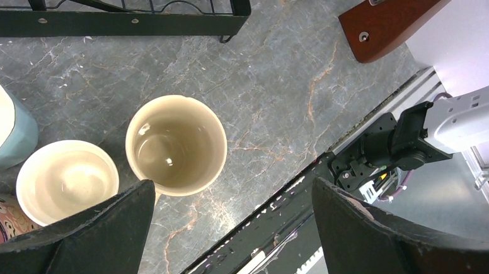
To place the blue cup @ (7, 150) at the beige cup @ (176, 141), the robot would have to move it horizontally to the right in the image.
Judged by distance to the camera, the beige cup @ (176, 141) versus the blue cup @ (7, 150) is farther.
